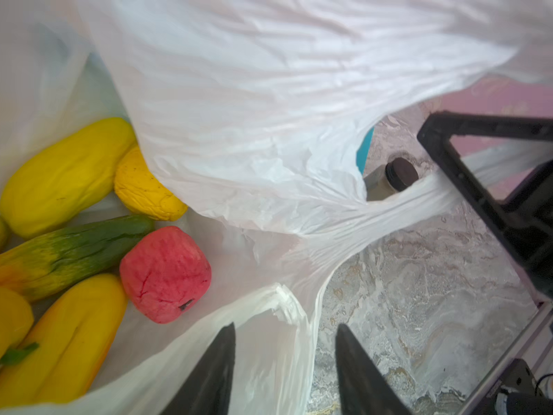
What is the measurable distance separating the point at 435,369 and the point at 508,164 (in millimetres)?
328

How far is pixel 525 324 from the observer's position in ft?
1.407

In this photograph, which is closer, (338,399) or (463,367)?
(338,399)

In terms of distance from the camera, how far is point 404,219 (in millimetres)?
135

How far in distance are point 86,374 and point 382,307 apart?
12.83 inches

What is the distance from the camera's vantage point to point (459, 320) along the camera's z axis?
37.2 centimetres

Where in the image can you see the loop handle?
[387,212]

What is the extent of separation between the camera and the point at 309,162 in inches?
3.74

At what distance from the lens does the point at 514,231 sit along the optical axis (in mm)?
103

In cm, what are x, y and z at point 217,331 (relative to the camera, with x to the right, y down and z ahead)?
(-3.2, 6.2, 12.8)

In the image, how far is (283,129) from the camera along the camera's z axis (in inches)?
3.16

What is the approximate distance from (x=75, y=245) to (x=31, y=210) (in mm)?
47

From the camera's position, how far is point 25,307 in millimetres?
160

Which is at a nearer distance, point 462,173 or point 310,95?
point 310,95

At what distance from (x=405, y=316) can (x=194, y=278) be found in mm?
309

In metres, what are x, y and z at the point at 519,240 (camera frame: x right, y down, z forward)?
(0.112, 0.014, 0.102)

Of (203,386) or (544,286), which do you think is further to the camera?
(544,286)

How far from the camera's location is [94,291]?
0.598ft
